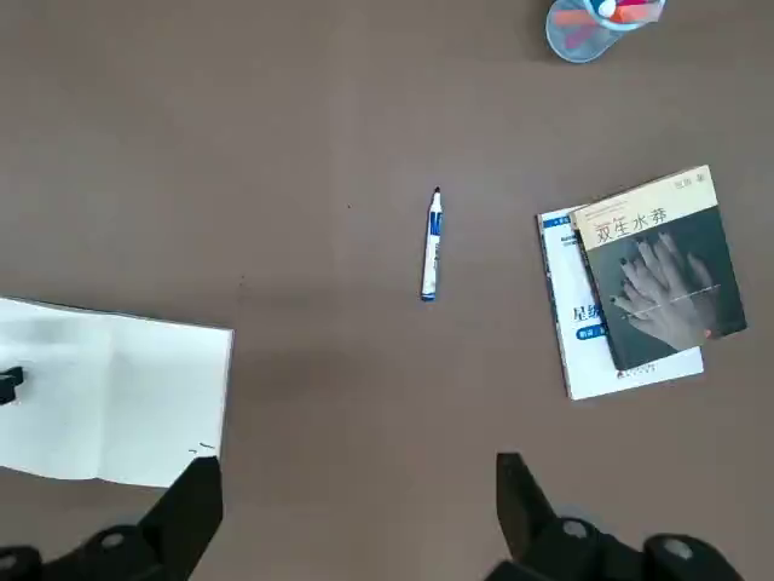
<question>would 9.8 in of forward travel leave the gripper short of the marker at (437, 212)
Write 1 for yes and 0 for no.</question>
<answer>1</answer>
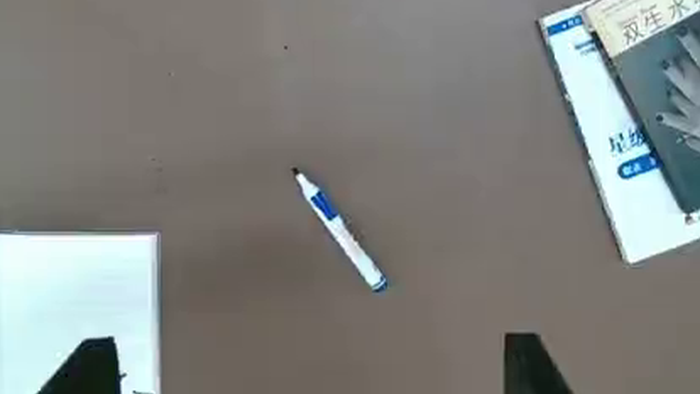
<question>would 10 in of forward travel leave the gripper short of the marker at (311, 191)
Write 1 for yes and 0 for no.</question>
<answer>1</answer>
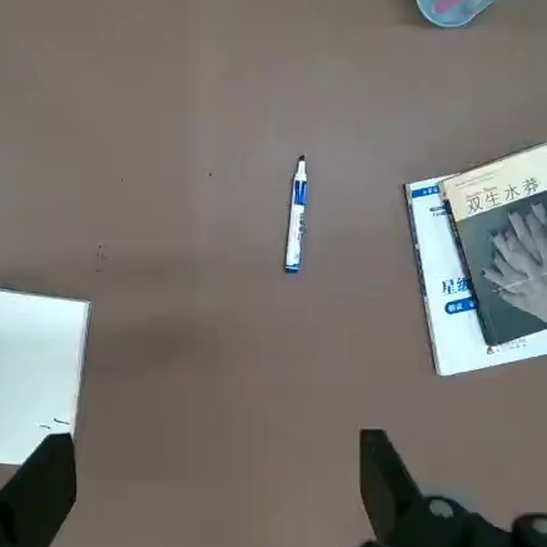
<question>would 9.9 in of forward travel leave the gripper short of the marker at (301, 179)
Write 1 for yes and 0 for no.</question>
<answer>1</answer>
